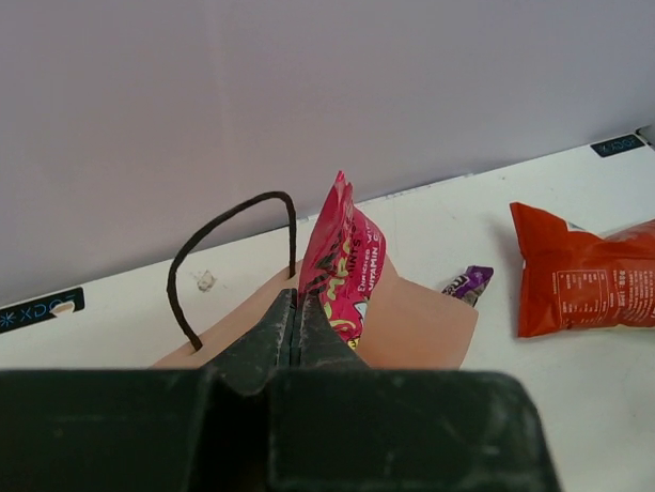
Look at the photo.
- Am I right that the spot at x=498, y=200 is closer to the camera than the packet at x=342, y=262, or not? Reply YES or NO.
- NO
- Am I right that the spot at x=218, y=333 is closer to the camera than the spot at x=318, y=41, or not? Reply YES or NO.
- YES
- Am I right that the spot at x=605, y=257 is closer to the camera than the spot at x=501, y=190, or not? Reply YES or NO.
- YES
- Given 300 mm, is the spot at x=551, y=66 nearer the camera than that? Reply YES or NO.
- NO
